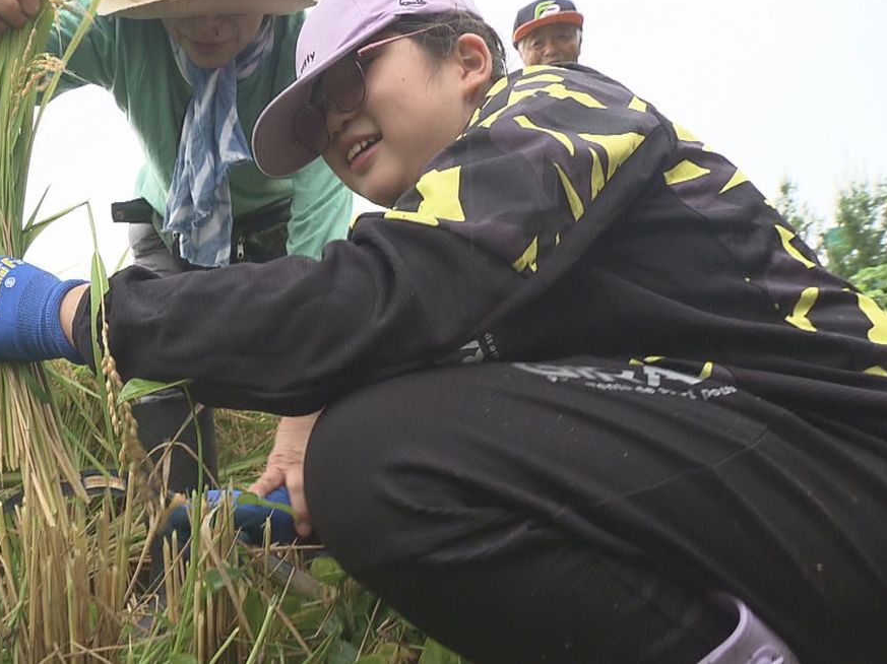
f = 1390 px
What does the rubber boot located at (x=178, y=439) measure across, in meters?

0.123 meters

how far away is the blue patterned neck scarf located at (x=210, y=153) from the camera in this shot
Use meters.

2.297 meters

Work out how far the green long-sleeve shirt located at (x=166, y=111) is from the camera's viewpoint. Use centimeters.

235.0 centimeters

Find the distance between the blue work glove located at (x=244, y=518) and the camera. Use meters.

1.789 meters

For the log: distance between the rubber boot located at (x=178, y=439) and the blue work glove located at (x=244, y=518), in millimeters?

413 millimeters

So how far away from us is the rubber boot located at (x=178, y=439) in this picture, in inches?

85.8 inches

